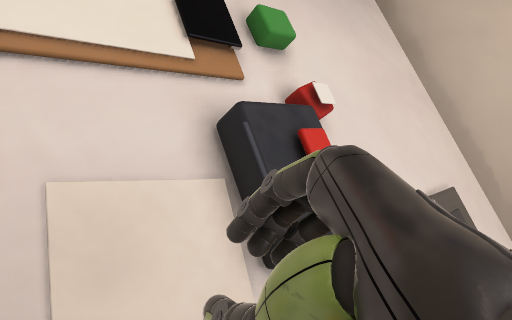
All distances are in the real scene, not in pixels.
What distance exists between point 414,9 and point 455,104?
305 millimetres

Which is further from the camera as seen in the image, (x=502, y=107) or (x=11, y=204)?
(x=502, y=107)

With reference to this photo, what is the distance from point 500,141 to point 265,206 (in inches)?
34.96

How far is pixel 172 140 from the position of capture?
1.003 ft

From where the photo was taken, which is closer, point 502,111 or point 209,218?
point 209,218

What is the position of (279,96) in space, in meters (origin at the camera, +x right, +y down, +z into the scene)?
(0.032, -0.087, 0.443)

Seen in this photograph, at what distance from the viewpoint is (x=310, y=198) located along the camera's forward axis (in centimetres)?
12.7

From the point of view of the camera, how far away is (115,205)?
24.5 cm

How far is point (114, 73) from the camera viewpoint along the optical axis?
29.9 cm

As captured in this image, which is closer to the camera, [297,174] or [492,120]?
[297,174]

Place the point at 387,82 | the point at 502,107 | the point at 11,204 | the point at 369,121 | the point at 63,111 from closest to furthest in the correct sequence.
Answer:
the point at 11,204
the point at 63,111
the point at 369,121
the point at 387,82
the point at 502,107

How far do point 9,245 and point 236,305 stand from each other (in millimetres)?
153

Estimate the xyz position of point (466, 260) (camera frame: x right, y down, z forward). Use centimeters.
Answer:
(4.6, 2.2, 7.1)

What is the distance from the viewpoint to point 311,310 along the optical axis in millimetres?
95

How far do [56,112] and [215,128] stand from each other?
14.6 centimetres

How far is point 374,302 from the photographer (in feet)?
0.250

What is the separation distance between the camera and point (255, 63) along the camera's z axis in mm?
443

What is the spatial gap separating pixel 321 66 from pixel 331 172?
1.554ft

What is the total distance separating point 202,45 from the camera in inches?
14.93

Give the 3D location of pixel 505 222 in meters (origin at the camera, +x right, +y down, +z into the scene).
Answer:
(0.634, 0.159, 0.826)

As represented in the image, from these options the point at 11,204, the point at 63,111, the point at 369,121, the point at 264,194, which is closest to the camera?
the point at 264,194

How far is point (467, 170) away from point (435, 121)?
0.139m

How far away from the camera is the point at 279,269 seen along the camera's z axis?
107 millimetres
